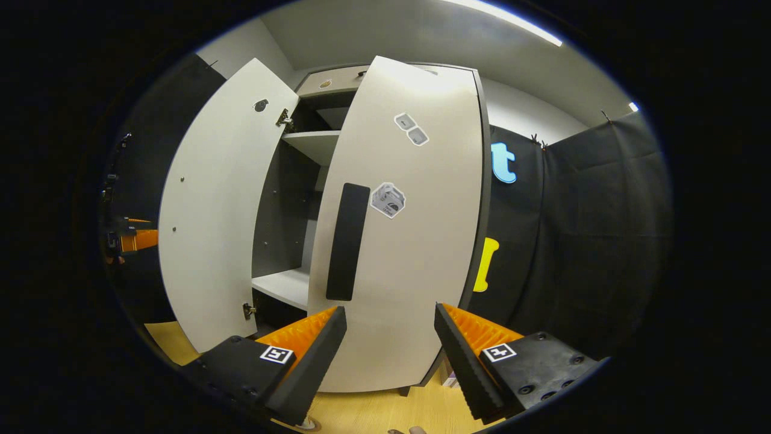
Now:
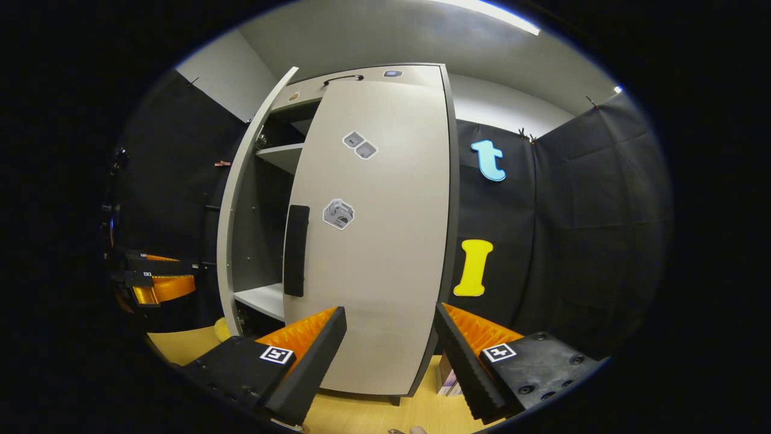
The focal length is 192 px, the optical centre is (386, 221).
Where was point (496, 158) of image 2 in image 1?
[509, 160]
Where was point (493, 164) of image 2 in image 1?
[505, 166]
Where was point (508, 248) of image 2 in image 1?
[512, 248]
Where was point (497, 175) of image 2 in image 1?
[508, 177]
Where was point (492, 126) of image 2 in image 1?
[506, 129]
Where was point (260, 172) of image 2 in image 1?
[283, 156]
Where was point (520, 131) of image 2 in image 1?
[533, 137]
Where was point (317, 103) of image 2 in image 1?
[352, 92]
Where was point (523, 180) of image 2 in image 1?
[532, 184]
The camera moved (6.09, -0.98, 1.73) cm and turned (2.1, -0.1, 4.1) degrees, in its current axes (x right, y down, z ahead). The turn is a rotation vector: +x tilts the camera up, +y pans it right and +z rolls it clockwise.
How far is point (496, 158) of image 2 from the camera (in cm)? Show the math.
Same point in image 1: (509, 160)
Lens distortion: too large to triangulate
Depth ~ 85.3 cm
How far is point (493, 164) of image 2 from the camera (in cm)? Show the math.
Same point in image 1: (505, 166)
Lens distortion: too large to triangulate
Depth ~ 85.1 cm
